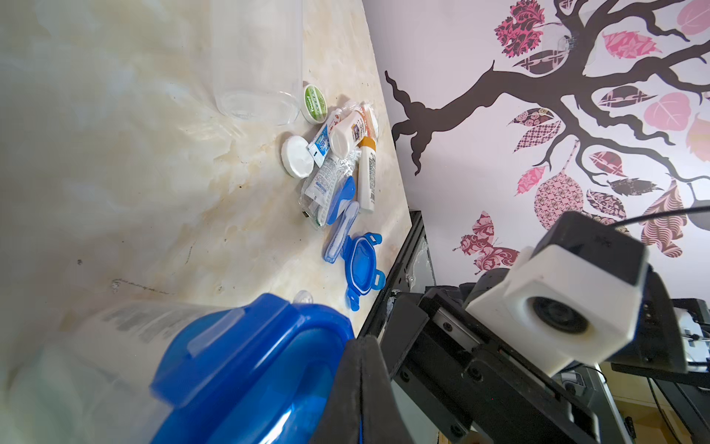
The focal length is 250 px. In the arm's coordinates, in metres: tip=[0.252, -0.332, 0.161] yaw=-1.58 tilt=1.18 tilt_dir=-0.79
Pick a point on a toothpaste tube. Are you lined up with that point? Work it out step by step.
Toothpaste tube: pixel (320, 145)
Going straight down, the gripper lands at: (332, 349)
Error right in the picture ≈ 0.129 m (as if seen from straight overhead; perspective puts the point's pixel left of the landing spot)
Error up in the picture ≈ 0.180 m
Picture right, in the arm's axes = (cos(yaw), sin(yaw)) = (cos(-1.58), sin(-1.58)) = (-0.009, -1.000)
Picture up, in the arm's axes = (-sin(yaw), cos(yaw)) = (1.000, -0.009)
Move = error right × picture right + error up × picture up = 0.129 × (-0.009, -1.000) + 0.180 × (1.000, -0.009) = (0.179, -0.131) m
Goal = tip + move = (0.252, -0.332) + (0.179, -0.131) = (0.431, -0.463) m
Distance to move = √(0.179² + (-0.131)²) = 0.222 m
Lined up (within 0.02 m)? 0.222 ≥ 0.02, so no
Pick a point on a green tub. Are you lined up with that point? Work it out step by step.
Green tub: pixel (314, 103)
Going straight down, the gripper lands at: (332, 349)
Error right in the picture ≈ 0.123 m (as if seen from straight overhead; perspective puts the point's pixel left of the landing spot)
Error up in the picture ≈ 0.236 m
Picture right, in the arm's axes = (cos(yaw), sin(yaw)) = (cos(-1.58), sin(-1.58)) = (-0.009, -1.000)
Picture up, in the arm's axes = (-sin(yaw), cos(yaw)) = (1.000, -0.009)
Move = error right × picture right + error up × picture up = 0.123 × (-0.009, -1.000) + 0.236 × (1.000, -0.009) = (0.235, -0.125) m
Goal = tip + move = (0.252, -0.332) + (0.235, -0.125) = (0.487, -0.457) m
Distance to move = √(0.235² + (-0.125)²) = 0.266 m
Lined up (within 0.02 m)? 0.266 ≥ 0.02, so no
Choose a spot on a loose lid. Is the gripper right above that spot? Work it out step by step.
Loose lid: pixel (361, 265)
Going straight down, the gripper lands at: (332, 349)
Error right in the picture ≈ 0.265 m
Error up in the picture ≈ 0.048 m
Picture right, in the arm's axes = (cos(yaw), sin(yaw)) = (cos(-1.58), sin(-1.58)) = (-0.009, -1.000)
Picture up, in the arm's axes = (-sin(yaw), cos(yaw)) = (1.000, -0.009)
Move = error right × picture right + error up × picture up = 0.265 × (-0.009, -1.000) + 0.048 × (1.000, -0.009) = (0.046, -0.265) m
Goal = tip + move = (0.252, -0.332) + (0.046, -0.265) = (0.298, -0.597) m
Distance to move = √(0.046² + (-0.265)²) = 0.269 m
Lined up (within 0.02 m)? 0.269 ≥ 0.02, so no
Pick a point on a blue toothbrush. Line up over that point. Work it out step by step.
Blue toothbrush: pixel (340, 231)
Going straight down, the gripper lands at: (332, 349)
Error right in the picture ≈ 0.190 m
Error up in the picture ≈ 0.089 m
Picture right, in the arm's axes = (cos(yaw), sin(yaw)) = (cos(-1.58), sin(-1.58)) = (-0.009, -1.000)
Picture up, in the arm's axes = (-sin(yaw), cos(yaw)) = (1.000, -0.009)
Move = error right × picture right + error up × picture up = 0.190 × (-0.009, -1.000) + 0.089 × (1.000, -0.009) = (0.087, -0.191) m
Goal = tip + move = (0.252, -0.332) + (0.087, -0.191) = (0.339, -0.523) m
Distance to move = √(0.087² + (-0.191)²) = 0.210 m
Lined up to begin with (within 0.02 m)? 0.210 ≥ 0.02, so no
